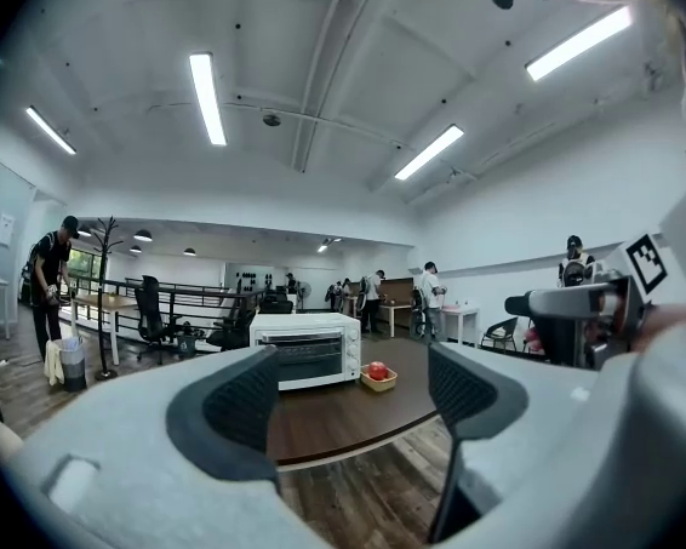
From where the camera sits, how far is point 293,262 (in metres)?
5.30

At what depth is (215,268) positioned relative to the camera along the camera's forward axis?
5.00 meters

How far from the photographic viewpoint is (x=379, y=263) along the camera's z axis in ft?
17.91

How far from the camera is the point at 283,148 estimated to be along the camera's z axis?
2.76 metres

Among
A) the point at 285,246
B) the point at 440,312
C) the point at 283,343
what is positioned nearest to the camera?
the point at 283,343

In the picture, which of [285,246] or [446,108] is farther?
[285,246]

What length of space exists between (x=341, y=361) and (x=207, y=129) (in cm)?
252.1

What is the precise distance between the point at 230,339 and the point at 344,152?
3355mm

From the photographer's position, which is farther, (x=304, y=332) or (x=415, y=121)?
(x=415, y=121)

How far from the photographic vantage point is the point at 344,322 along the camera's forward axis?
0.72 m

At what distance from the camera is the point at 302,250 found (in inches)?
211.26

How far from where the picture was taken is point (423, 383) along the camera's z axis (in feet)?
2.19

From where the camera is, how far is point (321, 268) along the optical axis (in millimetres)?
5473

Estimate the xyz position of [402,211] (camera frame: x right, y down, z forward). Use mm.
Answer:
(1378, -1452, 3900)

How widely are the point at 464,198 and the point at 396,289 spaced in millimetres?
2821

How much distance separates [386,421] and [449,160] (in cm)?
345.4

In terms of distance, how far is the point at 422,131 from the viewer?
79.71 inches

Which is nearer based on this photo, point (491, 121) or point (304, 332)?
point (304, 332)

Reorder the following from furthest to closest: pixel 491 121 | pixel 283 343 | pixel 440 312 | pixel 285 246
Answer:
pixel 285 246, pixel 440 312, pixel 491 121, pixel 283 343

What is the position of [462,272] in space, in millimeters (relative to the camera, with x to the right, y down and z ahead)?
(2276, -15, 3074)

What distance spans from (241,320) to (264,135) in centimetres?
307.5

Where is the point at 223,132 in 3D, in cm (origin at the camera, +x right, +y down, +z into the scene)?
(-138.5, -155.2, 151.6)

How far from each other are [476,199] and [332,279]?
425.8 centimetres
